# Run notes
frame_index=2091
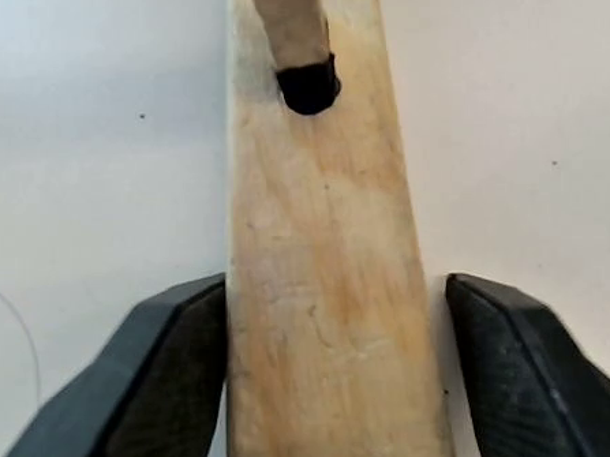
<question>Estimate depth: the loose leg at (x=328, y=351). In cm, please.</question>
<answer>7.8</answer>
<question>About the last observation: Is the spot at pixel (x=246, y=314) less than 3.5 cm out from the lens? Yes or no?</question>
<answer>no</answer>
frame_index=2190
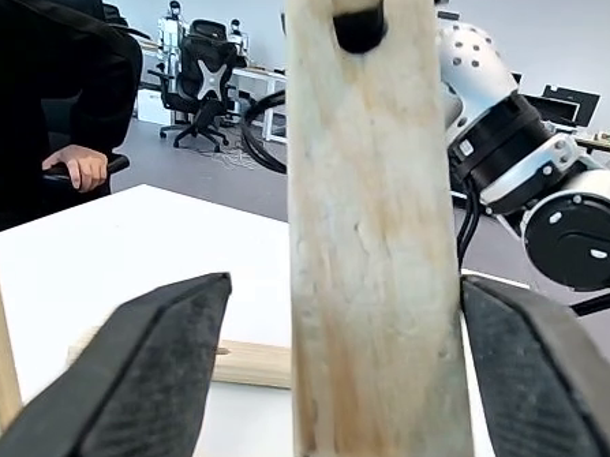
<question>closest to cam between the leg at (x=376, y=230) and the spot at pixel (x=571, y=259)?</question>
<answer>leg at (x=376, y=230)</answer>
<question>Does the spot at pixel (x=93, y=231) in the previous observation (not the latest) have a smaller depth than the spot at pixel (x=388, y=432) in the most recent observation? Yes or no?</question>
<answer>no</answer>
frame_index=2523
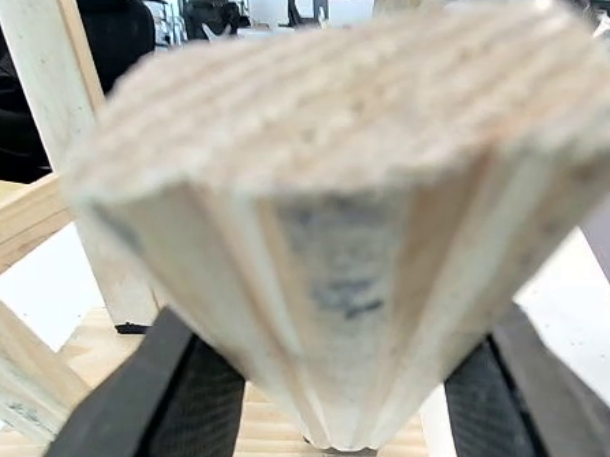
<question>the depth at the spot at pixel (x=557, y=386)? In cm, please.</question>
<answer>5.7</answer>
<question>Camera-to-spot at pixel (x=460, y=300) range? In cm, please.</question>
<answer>5.6</answer>
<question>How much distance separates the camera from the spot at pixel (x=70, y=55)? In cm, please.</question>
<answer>18.7</answer>
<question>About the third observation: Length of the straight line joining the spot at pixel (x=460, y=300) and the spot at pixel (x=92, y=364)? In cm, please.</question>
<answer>26.6</answer>
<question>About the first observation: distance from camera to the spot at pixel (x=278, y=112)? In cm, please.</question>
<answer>9.4</answer>
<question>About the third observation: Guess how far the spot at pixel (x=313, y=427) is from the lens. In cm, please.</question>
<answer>10.0</answer>
